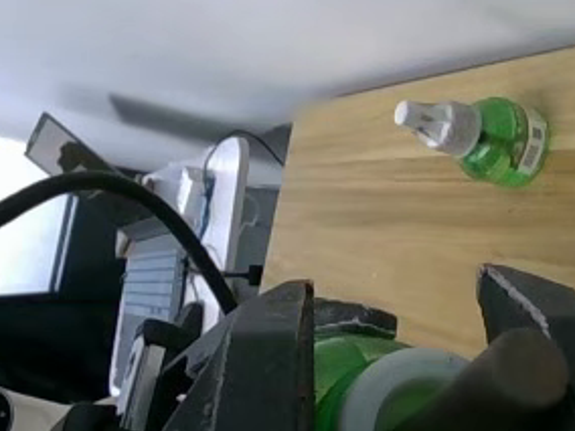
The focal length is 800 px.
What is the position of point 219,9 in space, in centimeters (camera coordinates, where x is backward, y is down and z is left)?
(-54.1, -13.9, 4.5)

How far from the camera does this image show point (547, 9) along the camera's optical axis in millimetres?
410

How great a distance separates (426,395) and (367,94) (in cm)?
53.3

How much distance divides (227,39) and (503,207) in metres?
0.283

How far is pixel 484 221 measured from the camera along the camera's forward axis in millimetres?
430

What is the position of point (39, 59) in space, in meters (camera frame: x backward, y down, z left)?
(-0.809, -0.156, 0.248)

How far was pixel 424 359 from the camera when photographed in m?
0.086

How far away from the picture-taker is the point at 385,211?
538mm

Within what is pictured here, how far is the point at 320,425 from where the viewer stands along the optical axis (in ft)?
0.278

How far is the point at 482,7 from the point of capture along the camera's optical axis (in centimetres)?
43.5

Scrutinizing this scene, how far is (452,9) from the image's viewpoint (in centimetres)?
44.9

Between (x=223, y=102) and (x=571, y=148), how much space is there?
0.525m

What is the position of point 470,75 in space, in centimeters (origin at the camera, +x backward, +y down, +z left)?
(-46.8, -8.3, -11.1)

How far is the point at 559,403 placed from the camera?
0.072m

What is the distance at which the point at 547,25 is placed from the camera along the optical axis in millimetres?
428

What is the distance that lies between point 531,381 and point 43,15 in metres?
0.628

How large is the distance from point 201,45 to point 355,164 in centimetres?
16.1
